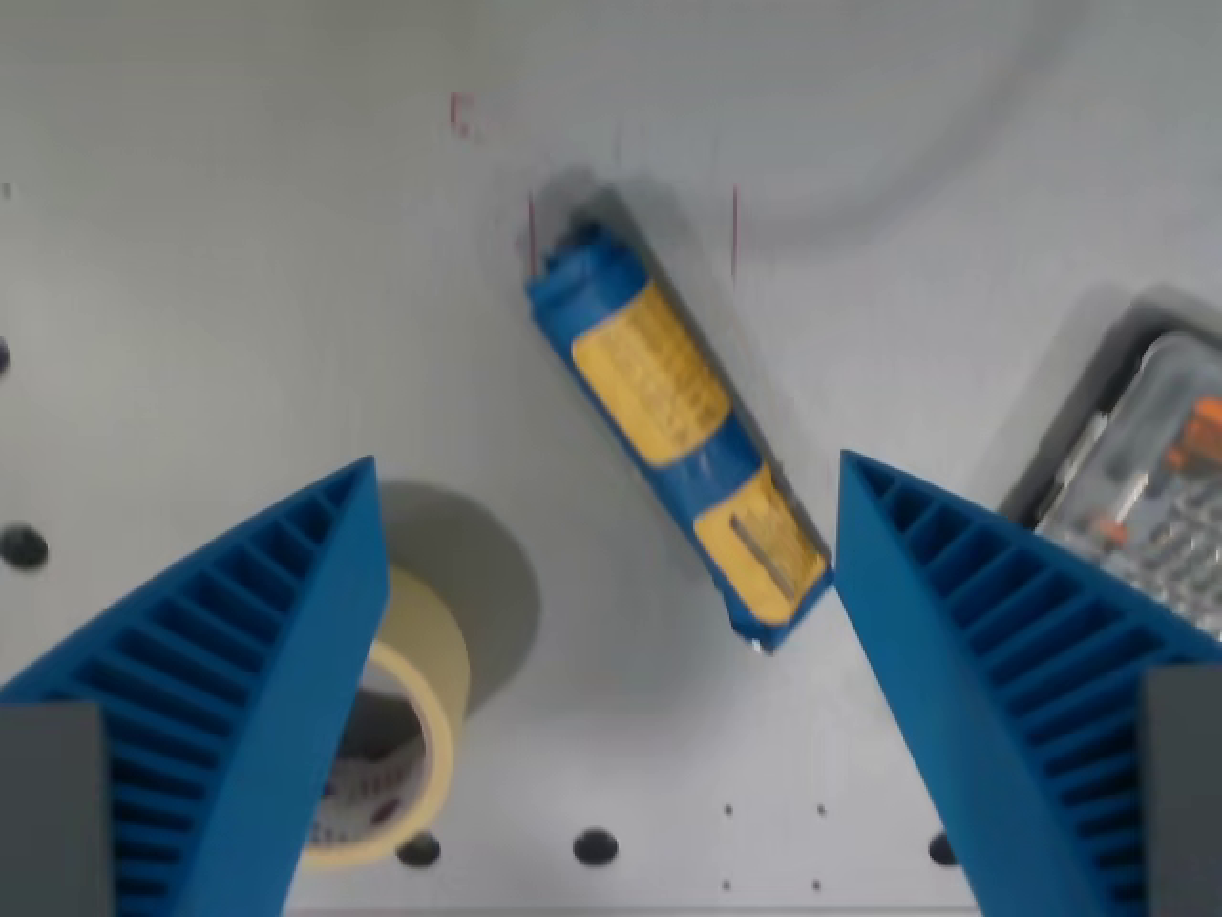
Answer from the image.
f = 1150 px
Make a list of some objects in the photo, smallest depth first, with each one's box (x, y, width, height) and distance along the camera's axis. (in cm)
1. blue and yellow cylinder: [527, 227, 305, 423], 34.4 cm
2. clear plastic box: [1037, 332, 185, 306], 38.1 cm
3. masking tape roll: [302, 567, 168, 302], 40.6 cm

